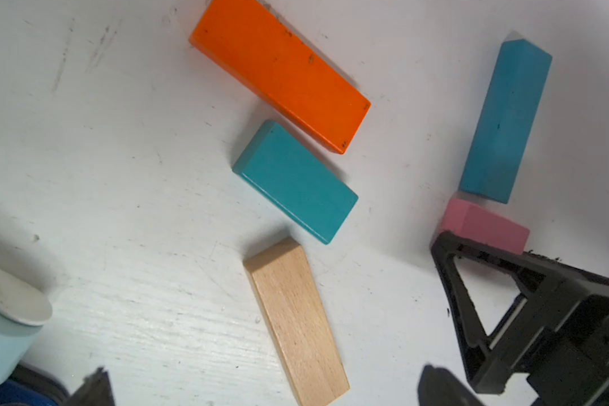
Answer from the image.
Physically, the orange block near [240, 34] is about 0.088 metres in length.
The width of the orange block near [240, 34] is 0.030 metres.
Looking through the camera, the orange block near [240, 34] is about 0.164 metres away.
